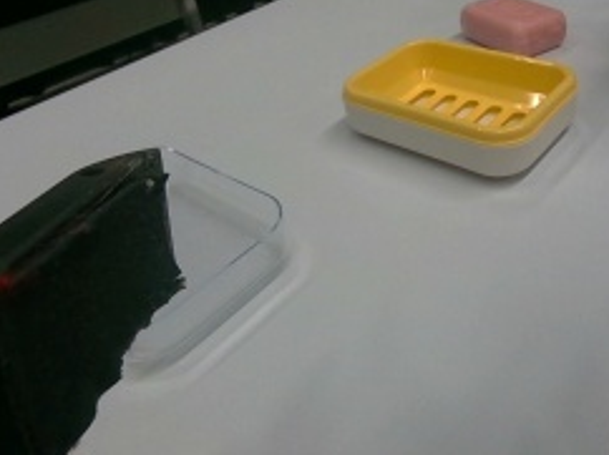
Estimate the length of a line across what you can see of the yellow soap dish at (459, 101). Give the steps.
True span ≈ 13.6 cm
Edge pixels: (348, 82), (565, 128)
Span in pixels = √((565 − 348)² + (128 − 82)²) = 222 px
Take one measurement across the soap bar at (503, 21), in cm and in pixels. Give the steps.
True span ≈ 8.1 cm
Edge pixels: (464, 12), (562, 36)
Span in pixels = √((562 − 464)² + (36 − 12)²) = 101 px
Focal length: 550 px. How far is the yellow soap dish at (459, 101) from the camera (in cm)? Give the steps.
Distance = focal length × true span ÷ span in pixels = 550 × 13.6 ÷ 222 = 33.7 cm
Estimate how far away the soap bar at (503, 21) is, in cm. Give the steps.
Distance = focal length × true span ÷ span in pixels = 550 × 8.1 ÷ 101 = 44.1 cm
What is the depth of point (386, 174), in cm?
32.2
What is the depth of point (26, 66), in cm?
168.1
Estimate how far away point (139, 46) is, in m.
1.95
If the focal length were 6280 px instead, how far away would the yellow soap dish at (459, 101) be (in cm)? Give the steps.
Distance = focal length × true span ÷ span in pixels = 6280 × 13.6 ÷ 222 = 384.7 cm
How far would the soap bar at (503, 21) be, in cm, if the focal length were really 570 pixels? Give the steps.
Distance = focal length × true span ÷ span in pixels = 570 × 8.1 ÷ 101 = 45.7 cm
